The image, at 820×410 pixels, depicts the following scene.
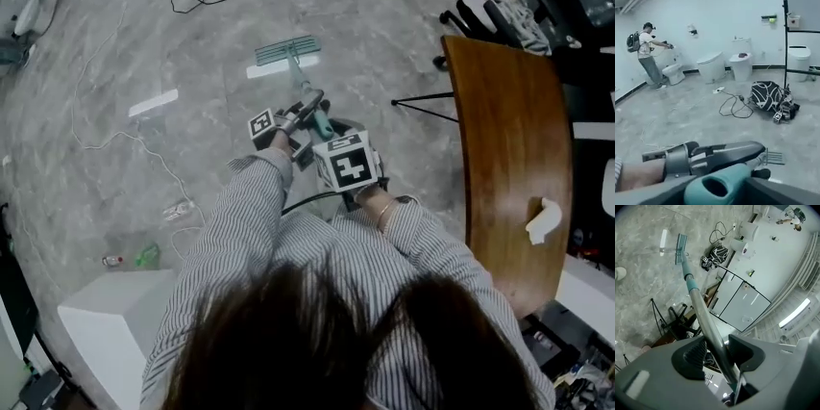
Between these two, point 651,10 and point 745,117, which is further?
point 651,10

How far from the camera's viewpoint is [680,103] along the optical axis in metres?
2.108

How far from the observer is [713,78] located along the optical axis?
2.540 m

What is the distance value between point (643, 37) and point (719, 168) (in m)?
3.457

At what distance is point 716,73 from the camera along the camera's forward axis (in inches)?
99.58

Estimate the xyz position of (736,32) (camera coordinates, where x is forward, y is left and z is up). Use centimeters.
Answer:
(250.8, -40.0, 150.6)

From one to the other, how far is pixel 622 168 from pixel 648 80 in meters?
4.073

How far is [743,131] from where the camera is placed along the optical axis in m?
1.207

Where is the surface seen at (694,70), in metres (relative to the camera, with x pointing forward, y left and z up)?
(3.587, 0.684, 0.930)

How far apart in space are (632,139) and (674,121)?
2.208 ft

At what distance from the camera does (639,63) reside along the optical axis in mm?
3841

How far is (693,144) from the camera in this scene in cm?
19.9

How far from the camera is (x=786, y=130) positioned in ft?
3.554

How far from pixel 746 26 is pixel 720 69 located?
1058 millimetres

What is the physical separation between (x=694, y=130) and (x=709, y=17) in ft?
8.274

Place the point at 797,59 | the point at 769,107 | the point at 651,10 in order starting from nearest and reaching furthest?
the point at 769,107, the point at 797,59, the point at 651,10

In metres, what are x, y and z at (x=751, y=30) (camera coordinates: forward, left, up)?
(2.348, -0.681, 1.476)

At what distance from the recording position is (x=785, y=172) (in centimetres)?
74.1

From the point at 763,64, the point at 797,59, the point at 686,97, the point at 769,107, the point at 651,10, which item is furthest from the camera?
the point at 651,10

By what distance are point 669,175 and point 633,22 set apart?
5.216 metres

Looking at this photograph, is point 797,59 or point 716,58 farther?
point 716,58

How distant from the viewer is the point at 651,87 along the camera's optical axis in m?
3.549

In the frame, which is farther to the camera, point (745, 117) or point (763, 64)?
point (763, 64)
